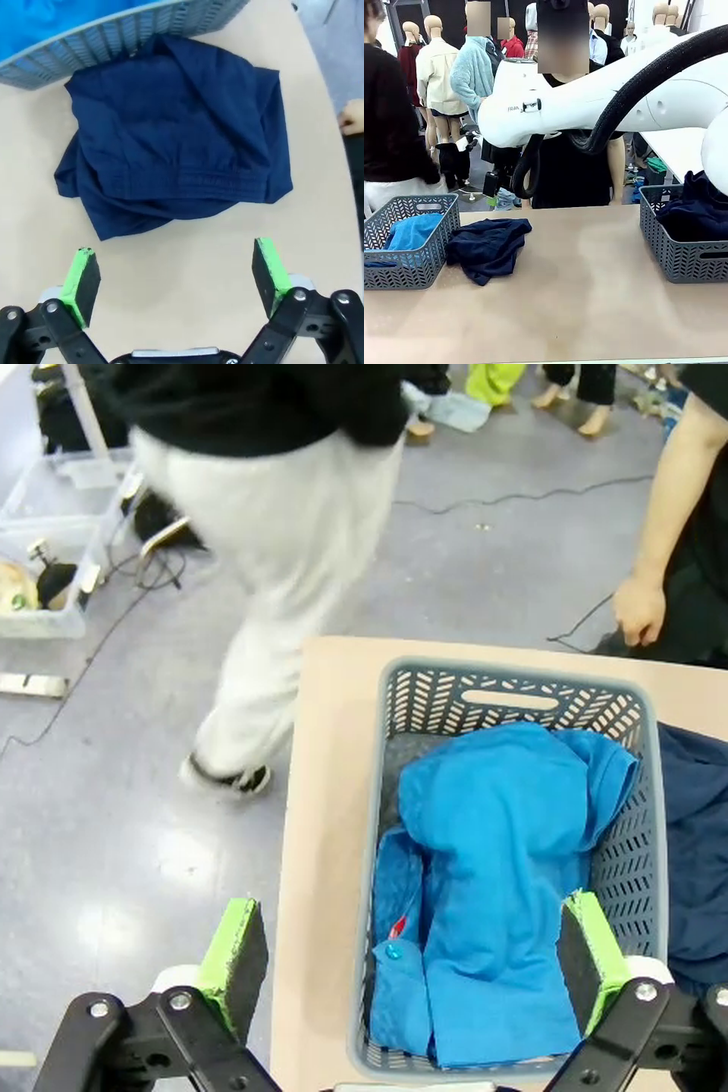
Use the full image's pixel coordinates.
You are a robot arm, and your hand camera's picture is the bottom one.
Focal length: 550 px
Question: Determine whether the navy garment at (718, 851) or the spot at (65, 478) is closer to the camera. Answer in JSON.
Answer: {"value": "navy garment at (718, 851)"}

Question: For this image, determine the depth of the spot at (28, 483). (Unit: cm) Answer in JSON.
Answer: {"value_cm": 170.2}

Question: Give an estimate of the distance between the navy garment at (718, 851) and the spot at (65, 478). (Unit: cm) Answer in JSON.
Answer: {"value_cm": 235.9}

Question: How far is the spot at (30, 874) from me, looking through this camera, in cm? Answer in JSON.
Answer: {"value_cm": 125.2}

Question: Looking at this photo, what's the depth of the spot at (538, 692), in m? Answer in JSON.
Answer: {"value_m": 0.434}

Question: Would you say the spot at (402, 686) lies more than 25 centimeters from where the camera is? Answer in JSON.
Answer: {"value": true}

